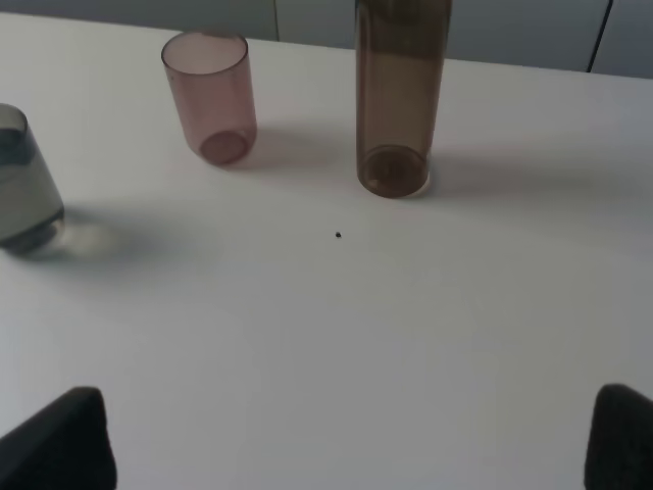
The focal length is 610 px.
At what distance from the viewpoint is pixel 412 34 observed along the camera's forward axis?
0.374 metres

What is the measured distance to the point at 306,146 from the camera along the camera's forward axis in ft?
1.739

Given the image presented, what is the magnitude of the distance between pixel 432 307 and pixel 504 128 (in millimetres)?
202

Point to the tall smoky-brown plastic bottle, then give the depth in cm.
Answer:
(397, 97), 41.3 cm

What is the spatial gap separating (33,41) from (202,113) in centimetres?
30.3

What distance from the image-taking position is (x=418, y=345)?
398 mm

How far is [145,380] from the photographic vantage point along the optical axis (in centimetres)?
38.9

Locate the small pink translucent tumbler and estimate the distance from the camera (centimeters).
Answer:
[210, 97], 46.6 centimeters

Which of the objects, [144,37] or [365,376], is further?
[144,37]

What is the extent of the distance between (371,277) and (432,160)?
0.431 ft

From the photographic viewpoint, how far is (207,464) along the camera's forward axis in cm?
35.0

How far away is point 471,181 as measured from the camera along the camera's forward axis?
494mm

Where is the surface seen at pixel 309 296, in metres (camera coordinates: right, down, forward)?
(-0.010, 0.033, 0.427)

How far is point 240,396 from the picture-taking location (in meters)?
0.379

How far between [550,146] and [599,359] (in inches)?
7.89

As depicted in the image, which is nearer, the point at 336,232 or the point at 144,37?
the point at 336,232

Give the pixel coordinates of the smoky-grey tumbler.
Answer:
[21, 184]

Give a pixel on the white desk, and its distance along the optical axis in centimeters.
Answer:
(430, 336), 40.2 centimeters

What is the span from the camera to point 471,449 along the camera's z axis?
0.352m

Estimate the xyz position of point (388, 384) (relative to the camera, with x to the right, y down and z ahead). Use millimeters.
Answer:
(40, 84, 381)
